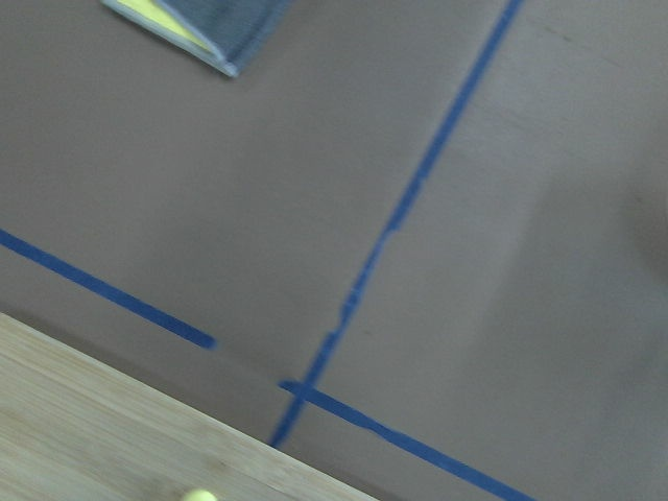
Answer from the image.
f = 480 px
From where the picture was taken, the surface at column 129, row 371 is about 13.4 inches away.
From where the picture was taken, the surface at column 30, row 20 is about 14.0 inches away.
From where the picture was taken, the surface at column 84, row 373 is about 12.9 inches away.
